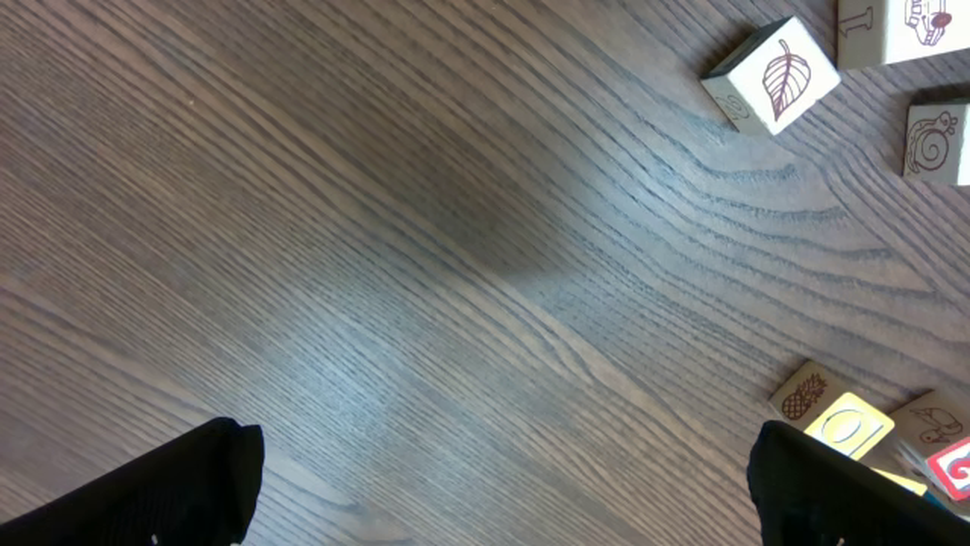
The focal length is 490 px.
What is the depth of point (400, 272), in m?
0.24
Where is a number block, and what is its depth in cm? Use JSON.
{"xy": [813, 401], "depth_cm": 22.4}
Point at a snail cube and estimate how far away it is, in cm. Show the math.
Position in the image: (937, 120)
Edge pixels: (936, 103), (936, 181)
Size in the image = 181 - 103 = 78 px
Physical size ≈ 3.0 cm
Depth = focal length × physical size / size in the image = 490 × 3.0 / 78 = 18.8 cm
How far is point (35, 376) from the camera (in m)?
0.27
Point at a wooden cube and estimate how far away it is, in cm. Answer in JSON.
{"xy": [766, 84], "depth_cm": 17.8}
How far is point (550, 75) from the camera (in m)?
0.21
